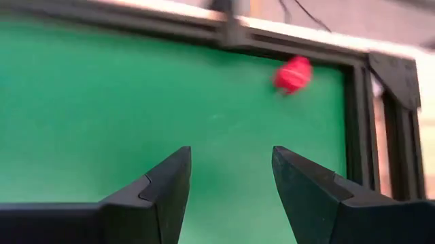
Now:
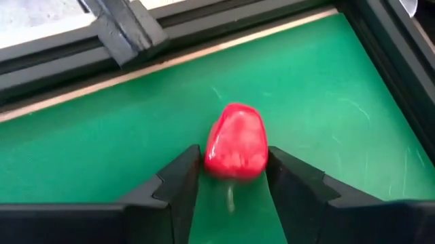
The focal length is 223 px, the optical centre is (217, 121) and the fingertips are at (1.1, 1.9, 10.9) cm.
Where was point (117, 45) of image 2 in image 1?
[222, 35]
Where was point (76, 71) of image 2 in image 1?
[194, 37]
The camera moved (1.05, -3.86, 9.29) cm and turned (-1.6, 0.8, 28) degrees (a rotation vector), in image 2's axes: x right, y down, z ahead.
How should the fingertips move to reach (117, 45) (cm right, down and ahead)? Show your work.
Match in image 1: (222, 35)
Lens distortion: small
With the camera's turn undone = (222, 35) rotated by (1.6, -0.8, -28) degrees = (176, 37)
Disparity in x = 176 - 117 = 59 px
Pixels from centre = 176 - 217 = -41 px
Depth = (focal length * move right - pixels from centre * move ahead) / disparity = (223 * 1.05 - (-41) * 9.29) / 59 = (234.15 - (-380.89)) / 59 = 615.04 / 59 = 10.4 cm
Right of the camera = (x - centre x) * depth / focal length = (117 - 217) * 10.4 / 223 = -4.7 cm
Down from the camera = (y - centre y) * depth / focal length = (45 - 121) * 10.4 / 223 = -3.5 cm
Offset = (right, down, depth) - fingertips = (-4.7, -3.5, 10.4) - (1.1, 1.9, 10.9) = (-5.8, -5.4, -0.5) cm
Between the fingers? no
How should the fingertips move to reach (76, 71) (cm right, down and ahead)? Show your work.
Match in image 1: (194, 37)
Lens distortion: small
With the camera's turn undone = (194, 37) rotated by (1.6, -0.8, -28) degrees = (152, 52)
Disparity in x = 152 - 76 = 76 px
Pixels from centre = 152 - 217 = -65 px
Depth = (focal length * move right - pixels from centre * move ahead) / disparity = (223 * 1.05 - (-65) * 9.29) / 76 = (234.15 - (-603.85)) / 76 = 838 / 76 = 11.0 cm
Right of the camera = (x - centre x) * depth / focal length = (76 - 217) * 11.0 / 223 = -7.0 cm
Down from the camera = (y - centre y) * depth / focal length = (71 - 121) * 11.0 / 223 = -2.5 cm
Offset = (right, down, depth) - fingertips = (-7.0, -2.5, 11.0) - (1.1, 1.9, 10.9) = (-8.1, -4.4, 0.1) cm
Between the fingers? no
